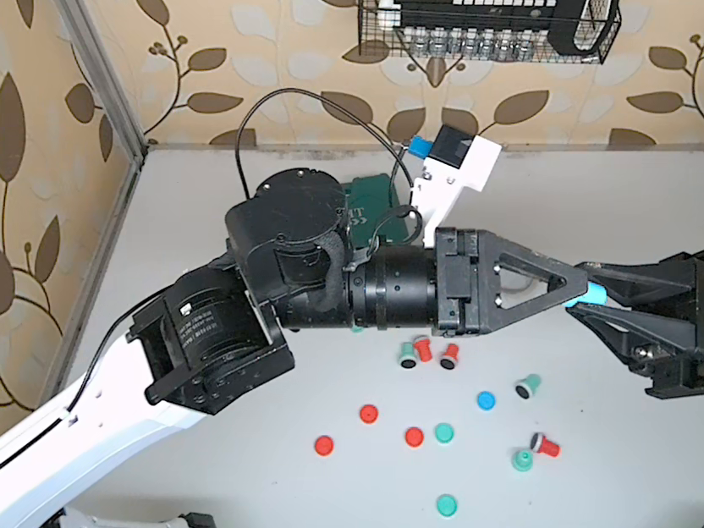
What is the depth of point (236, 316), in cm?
39.5
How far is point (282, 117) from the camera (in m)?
1.207
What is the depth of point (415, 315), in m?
0.407
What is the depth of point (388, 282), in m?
0.404
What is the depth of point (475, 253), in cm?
39.8
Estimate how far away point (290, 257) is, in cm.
35.6
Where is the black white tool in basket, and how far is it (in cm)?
(580, 15), 85.3 cm
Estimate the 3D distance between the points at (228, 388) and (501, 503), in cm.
57.3
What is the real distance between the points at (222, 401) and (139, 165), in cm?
96.9
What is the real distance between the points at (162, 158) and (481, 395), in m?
0.778
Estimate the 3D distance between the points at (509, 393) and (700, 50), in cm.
68.3
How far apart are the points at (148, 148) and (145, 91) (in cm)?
13.4
